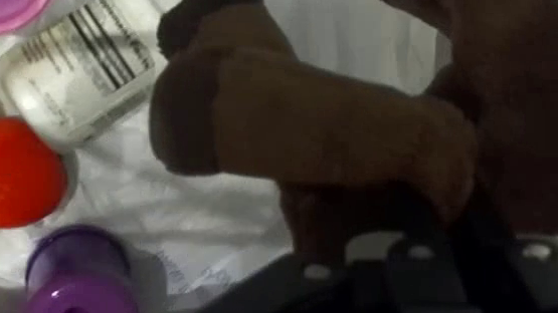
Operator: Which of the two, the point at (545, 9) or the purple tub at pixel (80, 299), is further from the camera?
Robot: the purple tub at pixel (80, 299)
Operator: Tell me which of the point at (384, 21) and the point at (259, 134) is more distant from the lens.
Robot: the point at (384, 21)
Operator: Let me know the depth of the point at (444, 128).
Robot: 144 mm
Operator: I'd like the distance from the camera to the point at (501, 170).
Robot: 158 mm
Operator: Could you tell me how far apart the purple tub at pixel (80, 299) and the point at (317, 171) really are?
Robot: 185 mm
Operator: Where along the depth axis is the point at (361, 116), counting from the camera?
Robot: 142 mm
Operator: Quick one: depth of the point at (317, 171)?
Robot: 145 mm
